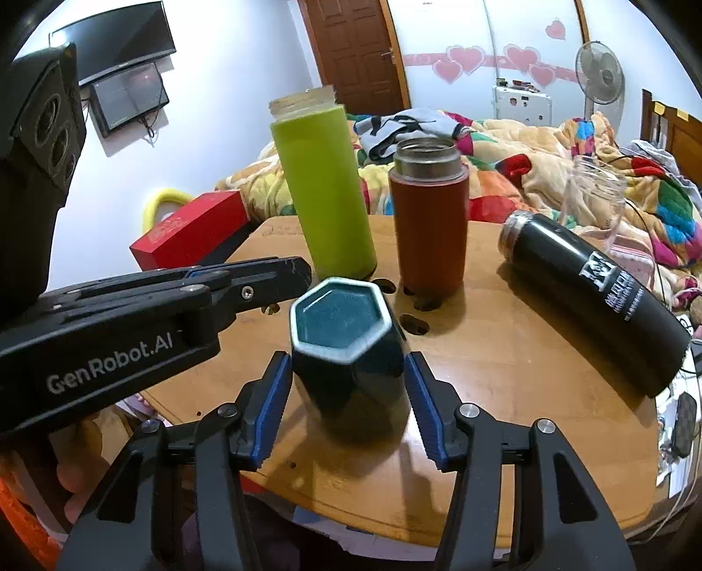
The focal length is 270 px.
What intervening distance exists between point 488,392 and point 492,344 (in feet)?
0.14

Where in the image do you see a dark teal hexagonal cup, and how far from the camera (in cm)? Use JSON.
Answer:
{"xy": [346, 355], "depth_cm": 10.6}

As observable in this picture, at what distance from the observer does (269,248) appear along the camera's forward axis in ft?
1.15

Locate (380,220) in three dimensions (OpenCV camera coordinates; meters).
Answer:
(0.046, -0.092, 0.343)

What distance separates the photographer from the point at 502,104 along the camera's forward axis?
1102 mm

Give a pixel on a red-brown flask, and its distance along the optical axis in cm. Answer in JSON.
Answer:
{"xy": [430, 228], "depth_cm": 17.9}

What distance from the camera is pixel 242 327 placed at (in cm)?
25.2

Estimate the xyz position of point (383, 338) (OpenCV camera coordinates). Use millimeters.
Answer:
(16, 20, 113)

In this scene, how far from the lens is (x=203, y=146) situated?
126.9cm

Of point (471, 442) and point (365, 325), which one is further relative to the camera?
point (365, 325)

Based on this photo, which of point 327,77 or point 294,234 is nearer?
point 294,234

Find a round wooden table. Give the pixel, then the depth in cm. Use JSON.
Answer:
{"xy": [504, 364], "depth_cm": 16.7}

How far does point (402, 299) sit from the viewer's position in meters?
0.23

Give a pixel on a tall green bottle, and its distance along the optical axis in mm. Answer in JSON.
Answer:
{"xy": [324, 193], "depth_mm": 201}

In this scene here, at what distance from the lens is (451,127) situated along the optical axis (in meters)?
0.64

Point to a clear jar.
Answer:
[594, 197]

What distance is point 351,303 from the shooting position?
0.412 feet

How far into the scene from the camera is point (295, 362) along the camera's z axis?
0.12 meters

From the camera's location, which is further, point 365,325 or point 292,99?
point 292,99

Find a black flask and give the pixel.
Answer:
[592,303]

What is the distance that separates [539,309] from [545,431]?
17.3cm

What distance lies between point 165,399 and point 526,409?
301 millimetres

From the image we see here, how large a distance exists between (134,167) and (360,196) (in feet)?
4.34
